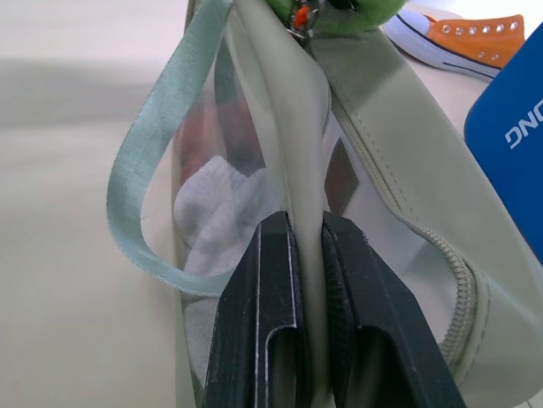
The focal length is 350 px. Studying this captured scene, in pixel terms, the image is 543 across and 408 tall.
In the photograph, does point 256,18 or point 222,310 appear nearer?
point 222,310

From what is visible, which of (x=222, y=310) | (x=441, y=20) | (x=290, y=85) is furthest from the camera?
(x=441, y=20)

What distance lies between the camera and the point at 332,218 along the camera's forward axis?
0.081 metres

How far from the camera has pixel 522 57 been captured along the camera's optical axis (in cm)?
35.5

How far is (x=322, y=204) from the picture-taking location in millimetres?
84

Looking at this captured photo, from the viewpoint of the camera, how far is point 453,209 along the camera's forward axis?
100 mm

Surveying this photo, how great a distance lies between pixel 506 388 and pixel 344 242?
4.8cm

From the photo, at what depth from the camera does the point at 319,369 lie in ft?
0.220

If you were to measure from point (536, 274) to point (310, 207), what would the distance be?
5.9 cm

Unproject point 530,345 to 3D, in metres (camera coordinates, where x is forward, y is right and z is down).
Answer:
(0.074, 0.055, 0.030)

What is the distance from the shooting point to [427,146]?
109 mm

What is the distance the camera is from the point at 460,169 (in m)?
0.105

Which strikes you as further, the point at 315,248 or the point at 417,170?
the point at 417,170

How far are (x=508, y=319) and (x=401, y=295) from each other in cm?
3.2

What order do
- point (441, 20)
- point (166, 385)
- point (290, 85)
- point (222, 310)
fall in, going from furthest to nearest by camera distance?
point (441, 20), point (166, 385), point (290, 85), point (222, 310)

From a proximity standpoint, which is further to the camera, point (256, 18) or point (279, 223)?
point (256, 18)

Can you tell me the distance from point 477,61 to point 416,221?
533 millimetres

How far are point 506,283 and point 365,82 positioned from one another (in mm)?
76

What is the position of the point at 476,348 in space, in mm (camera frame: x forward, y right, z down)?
(72, 42, 30)

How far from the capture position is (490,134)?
1.252ft

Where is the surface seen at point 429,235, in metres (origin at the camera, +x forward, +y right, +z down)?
(0.089, 0.040, 0.008)

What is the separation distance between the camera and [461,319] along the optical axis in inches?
2.92
